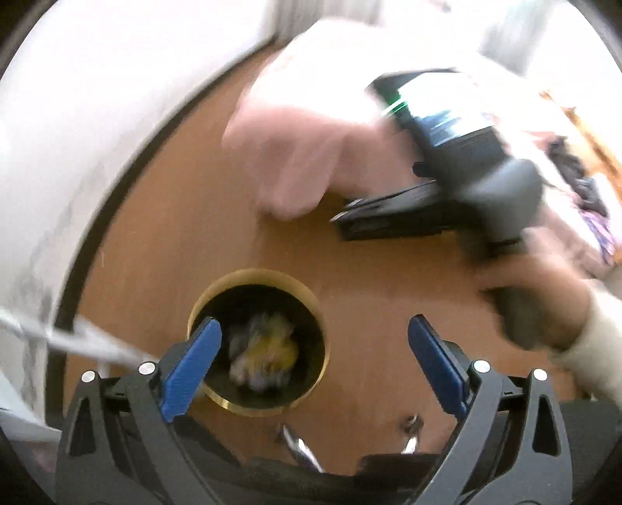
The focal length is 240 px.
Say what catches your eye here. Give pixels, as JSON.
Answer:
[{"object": "wooden floor", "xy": [174, 233]}, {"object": "trash bin", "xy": [258, 342]}]

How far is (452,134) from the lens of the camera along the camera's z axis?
71 millimetres

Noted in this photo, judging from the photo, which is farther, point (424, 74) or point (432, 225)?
point (432, 225)

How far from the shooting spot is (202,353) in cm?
8.7

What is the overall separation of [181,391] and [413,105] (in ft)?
0.468

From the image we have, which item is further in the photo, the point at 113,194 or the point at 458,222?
the point at 113,194

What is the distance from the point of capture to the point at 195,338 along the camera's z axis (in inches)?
3.35

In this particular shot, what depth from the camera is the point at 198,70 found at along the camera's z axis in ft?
3.056

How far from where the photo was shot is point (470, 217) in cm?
8.0

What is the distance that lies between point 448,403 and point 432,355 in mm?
23

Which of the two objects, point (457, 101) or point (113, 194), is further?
point (113, 194)

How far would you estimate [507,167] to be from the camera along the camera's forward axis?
64 millimetres

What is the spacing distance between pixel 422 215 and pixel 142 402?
5.08 inches

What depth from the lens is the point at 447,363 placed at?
0.070 meters

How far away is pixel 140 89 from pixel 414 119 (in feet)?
3.533

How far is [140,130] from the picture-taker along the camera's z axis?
718 mm

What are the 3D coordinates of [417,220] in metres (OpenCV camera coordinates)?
(0.051, -0.016, 0.105)

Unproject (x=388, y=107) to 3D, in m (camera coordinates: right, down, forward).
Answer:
(0.036, -0.068, 0.091)
